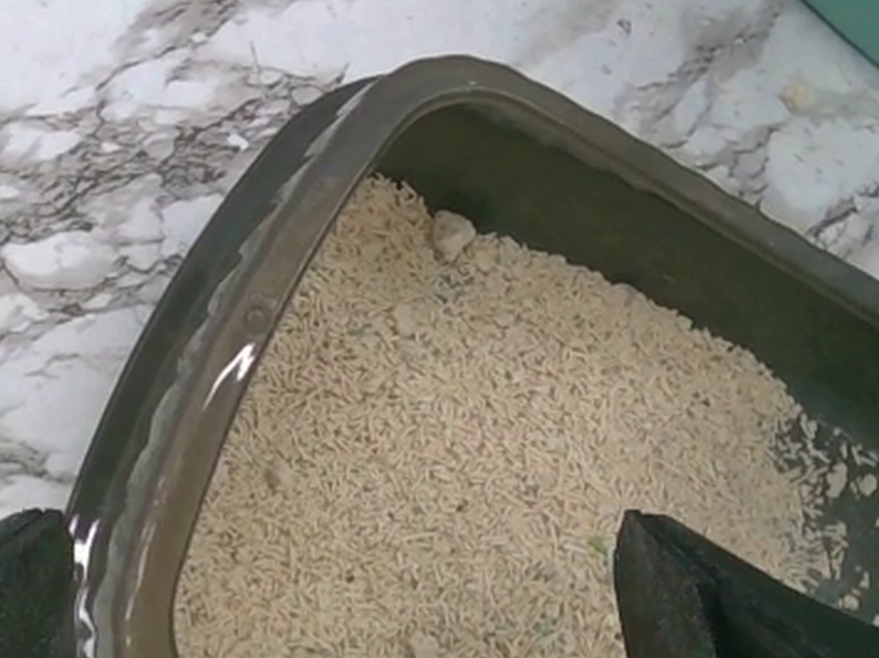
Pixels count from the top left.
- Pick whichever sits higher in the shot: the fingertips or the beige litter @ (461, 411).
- the beige litter @ (461, 411)
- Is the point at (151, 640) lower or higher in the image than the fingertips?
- lower
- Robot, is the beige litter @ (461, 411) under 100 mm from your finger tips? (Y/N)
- N
